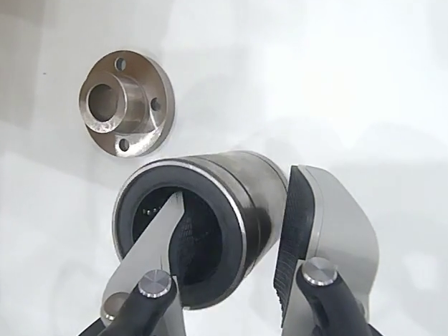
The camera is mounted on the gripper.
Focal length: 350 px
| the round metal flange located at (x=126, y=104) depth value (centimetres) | 16.9 |
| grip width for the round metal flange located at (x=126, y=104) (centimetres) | 4.7 |
